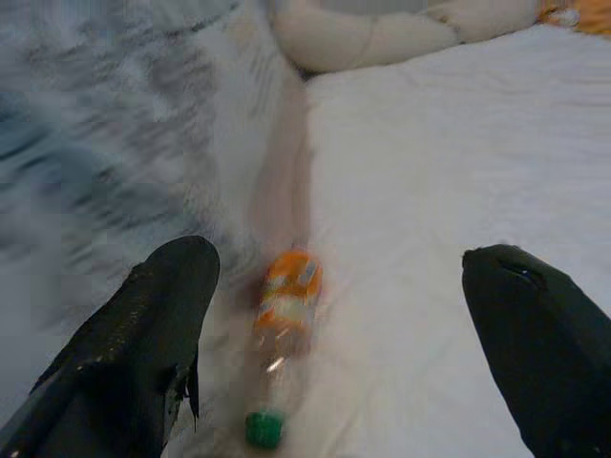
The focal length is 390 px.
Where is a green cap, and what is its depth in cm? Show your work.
Pixel: (263, 425)
Edge pixels: (245, 430), (282, 430)
Size in pixels = 282 - 245 = 37 px
Actual size ≈ 2.9 cm
Depth = focal length * actual size / size in pixels = 390 * 2.9 / 37 = 30.6 cm
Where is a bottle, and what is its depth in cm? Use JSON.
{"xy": [283, 326], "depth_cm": 34.6}
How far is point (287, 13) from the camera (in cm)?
98.0
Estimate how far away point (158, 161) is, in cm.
26.0
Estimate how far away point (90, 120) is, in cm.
20.5
